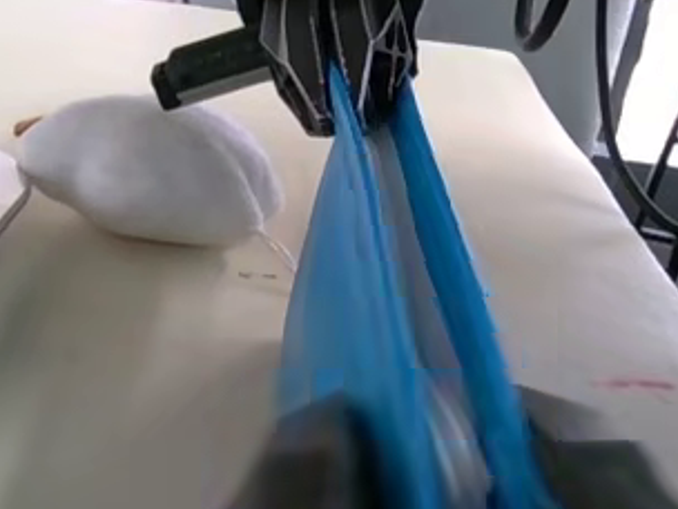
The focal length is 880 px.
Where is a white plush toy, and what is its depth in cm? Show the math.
Pixel: (152, 175)
Edge pixels: (24, 148), (281, 190)
Apparent size = sqrt((281 - 24)^2 + (190 - 148)^2) = 260 px
Physical size ≈ 8.4 cm
Distance = focal length * physical size / apparent size = 880 * 8.4 / 260 = 28.4 cm
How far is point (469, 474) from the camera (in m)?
0.08
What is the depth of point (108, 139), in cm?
27.3
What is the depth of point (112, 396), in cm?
21.9
